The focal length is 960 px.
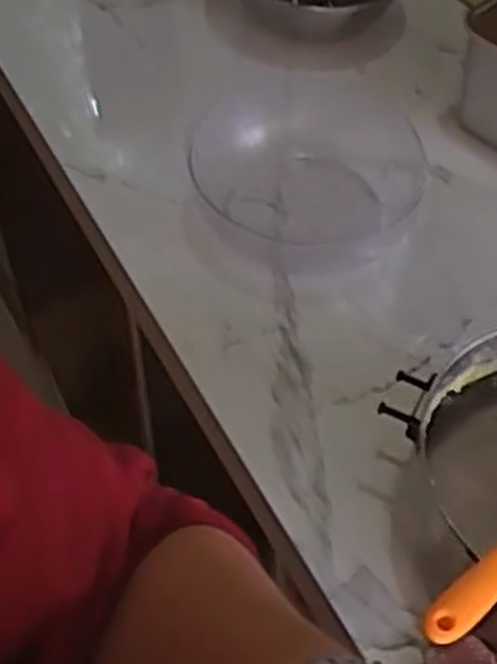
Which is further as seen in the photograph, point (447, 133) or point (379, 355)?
point (447, 133)

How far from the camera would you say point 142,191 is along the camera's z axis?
2.642ft

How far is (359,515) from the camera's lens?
61.4 cm

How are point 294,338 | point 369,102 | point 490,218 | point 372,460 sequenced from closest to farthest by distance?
point 372,460 → point 294,338 → point 490,218 → point 369,102

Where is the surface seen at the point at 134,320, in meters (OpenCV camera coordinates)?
(-0.086, -0.009, 0.746)

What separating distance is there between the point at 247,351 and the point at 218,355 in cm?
2.1

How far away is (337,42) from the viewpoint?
2.840 ft

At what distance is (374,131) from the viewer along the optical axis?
0.825m

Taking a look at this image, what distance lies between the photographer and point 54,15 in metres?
0.950

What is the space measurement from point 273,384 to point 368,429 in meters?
0.074

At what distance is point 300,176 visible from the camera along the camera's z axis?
2.635 ft

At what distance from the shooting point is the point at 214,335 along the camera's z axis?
0.698m

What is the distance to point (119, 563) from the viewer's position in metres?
0.361

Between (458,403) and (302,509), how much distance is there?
12.8 cm

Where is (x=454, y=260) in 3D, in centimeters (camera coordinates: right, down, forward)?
(16.5, -5.7, 75.4)

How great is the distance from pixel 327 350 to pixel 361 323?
0.138 feet

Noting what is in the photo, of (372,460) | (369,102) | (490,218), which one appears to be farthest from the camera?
(369,102)

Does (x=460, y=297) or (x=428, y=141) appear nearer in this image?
(x=460, y=297)

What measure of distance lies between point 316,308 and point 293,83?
26.7 centimetres

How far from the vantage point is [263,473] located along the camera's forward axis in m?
0.623

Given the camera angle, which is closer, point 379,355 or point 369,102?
point 379,355

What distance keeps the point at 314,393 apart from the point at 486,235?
0.212 meters

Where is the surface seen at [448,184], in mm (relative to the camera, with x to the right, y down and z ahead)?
(166, -123, 781)
